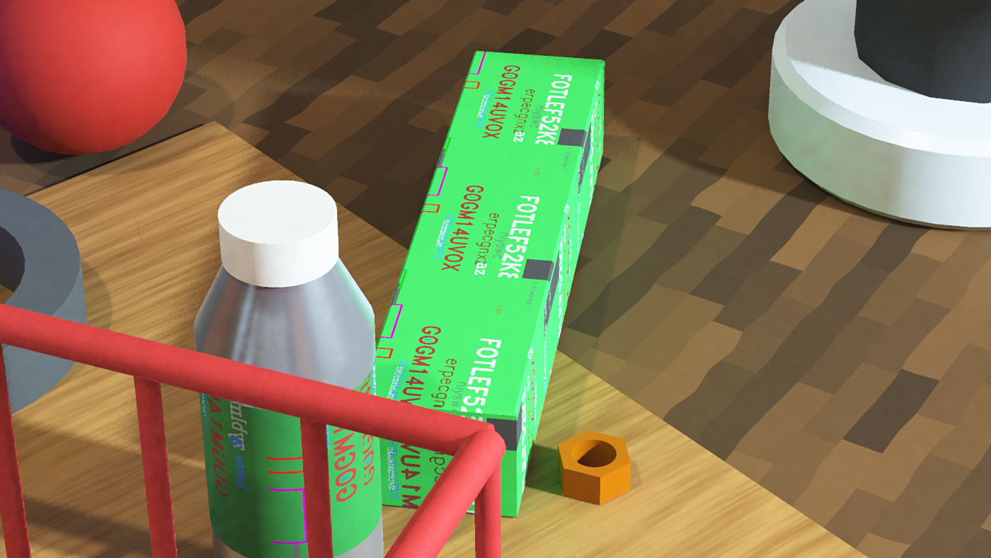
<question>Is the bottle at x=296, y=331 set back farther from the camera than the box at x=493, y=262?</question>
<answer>no</answer>
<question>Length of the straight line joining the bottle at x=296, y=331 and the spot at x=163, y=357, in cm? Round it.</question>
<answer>4 cm</answer>
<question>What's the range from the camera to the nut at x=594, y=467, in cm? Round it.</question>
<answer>72 cm</answer>
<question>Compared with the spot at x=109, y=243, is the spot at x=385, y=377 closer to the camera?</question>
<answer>yes</answer>
